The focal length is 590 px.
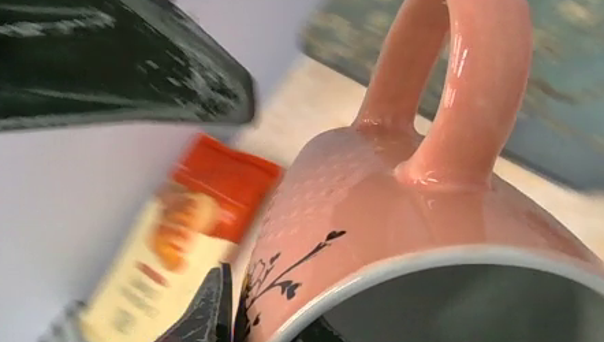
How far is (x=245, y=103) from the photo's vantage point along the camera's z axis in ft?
0.414

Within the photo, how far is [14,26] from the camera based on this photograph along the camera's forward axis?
13.0 cm

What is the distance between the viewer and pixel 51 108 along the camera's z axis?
13.8 centimetres

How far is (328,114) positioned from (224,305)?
0.543m

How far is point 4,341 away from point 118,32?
29.73 inches

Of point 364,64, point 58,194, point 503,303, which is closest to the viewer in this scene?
point 503,303

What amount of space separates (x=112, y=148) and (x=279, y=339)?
2.176 feet

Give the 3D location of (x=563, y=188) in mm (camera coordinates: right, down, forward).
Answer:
(193, 13, 444)

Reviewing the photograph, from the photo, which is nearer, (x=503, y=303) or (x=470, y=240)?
(x=470, y=240)

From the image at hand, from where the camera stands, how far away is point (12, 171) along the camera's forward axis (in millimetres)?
662

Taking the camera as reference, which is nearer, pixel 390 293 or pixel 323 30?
pixel 390 293

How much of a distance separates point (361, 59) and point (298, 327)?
22.94 inches

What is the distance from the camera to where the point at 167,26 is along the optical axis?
120 mm

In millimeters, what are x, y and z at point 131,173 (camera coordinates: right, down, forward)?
(-216, 3, 742)

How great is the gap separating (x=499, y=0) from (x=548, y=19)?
465 millimetres

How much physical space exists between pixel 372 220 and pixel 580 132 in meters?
0.402

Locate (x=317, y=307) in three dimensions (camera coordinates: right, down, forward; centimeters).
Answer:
(0.2, 2.2, 9.3)

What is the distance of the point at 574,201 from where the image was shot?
434mm

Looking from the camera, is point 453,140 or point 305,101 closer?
point 453,140

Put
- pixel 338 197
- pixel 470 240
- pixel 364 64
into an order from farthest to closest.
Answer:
pixel 364 64 > pixel 338 197 > pixel 470 240

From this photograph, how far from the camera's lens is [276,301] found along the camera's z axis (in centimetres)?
10.0

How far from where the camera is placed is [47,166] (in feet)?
2.233

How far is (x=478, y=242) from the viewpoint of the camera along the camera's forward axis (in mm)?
92
